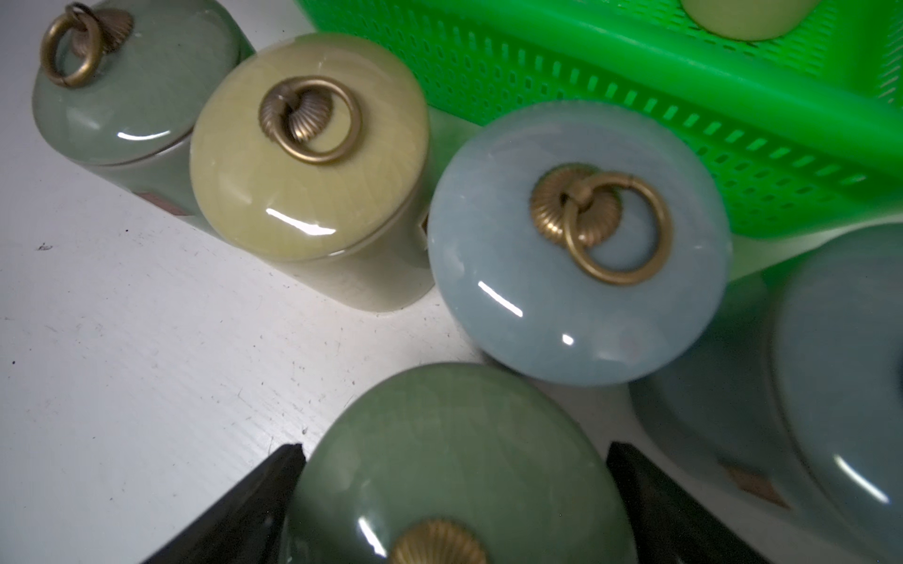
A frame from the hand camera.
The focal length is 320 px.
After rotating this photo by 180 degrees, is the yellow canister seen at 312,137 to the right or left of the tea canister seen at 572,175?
right
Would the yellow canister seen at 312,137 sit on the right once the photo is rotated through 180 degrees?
yes
